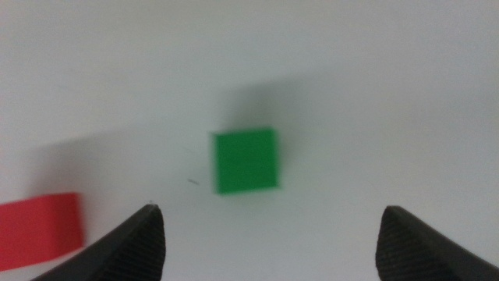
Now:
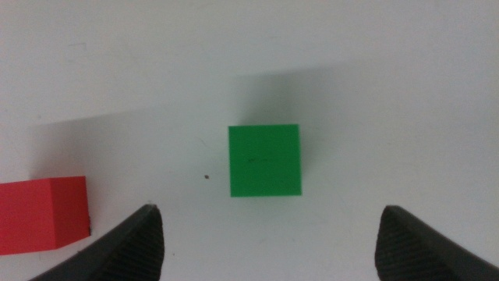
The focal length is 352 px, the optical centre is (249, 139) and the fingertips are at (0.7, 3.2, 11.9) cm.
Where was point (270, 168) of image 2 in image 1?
[251, 167]
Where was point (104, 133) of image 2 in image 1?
[93, 150]
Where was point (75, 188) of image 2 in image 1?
[68, 203]
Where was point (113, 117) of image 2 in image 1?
[103, 135]
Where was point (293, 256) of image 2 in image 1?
[277, 245]
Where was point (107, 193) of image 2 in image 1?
[99, 205]
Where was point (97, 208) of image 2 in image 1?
[88, 220]
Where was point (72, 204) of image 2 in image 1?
[66, 217]
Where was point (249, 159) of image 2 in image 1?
[231, 162]
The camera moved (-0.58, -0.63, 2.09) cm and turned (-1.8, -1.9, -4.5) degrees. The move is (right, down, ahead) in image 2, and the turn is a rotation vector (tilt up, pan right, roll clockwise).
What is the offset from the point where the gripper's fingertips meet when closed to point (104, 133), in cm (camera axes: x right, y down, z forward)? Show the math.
Match in image 1: (93, 150)
Lens distortion: small
With the camera's turn undone = (93, 150) rotated by (1.8, 1.9, 4.5) degrees = (107, 127)
Shift in y = 127 - 133 = -6 px, too small to triangulate
Estimated depth ≈ 29.8 cm
Right of the camera = (x - centre x) × depth / focal length = (104 - 249) × 29.8 / 352 = -12.3 cm
Down from the camera = (y - centre y) × depth / focal length = (133 - 139) × 29.8 / 352 = -0.5 cm
Offset = (right, down, depth) - fingertips = (-12.3, -0.5, 29.8) - (0.7, 3.2, 11.9) = (-13.0, -3.7, 17.9) cm
Between the fingers? no
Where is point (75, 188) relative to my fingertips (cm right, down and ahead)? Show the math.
Match in image 1: (68, 203)
Lens distortion: small
With the camera's turn undone = (68, 203) rotated by (1.8, 1.9, 4.5) degrees = (79, 177)
Shift in y = 177 - 188 = -11 px
Pixels from centre = 177 - 139 = 38 px
Depth = (focal length × move down - pixels from centre × move ahead) / shift = (352 × (-0.63) - 38 × 2.09) / (-11) = (-221.76 - 79.42) / (-11) = -301.18 / (-11) = 27.4 cm
Right of the camera = (x - centre x) × depth / focal length = (75 - 249) × 27.4 / 352 = -13.5 cm
Down from the camera = (y - centre y) × depth / focal length = (188 - 139) × 27.4 / 352 = 3.8 cm
Offset = (right, down, depth) - fingertips = (-13.5, 3.8, 27.4) - (0.7, 3.2, 11.9) = (-14.2, 0.6, 15.5) cm
Between the fingers? no
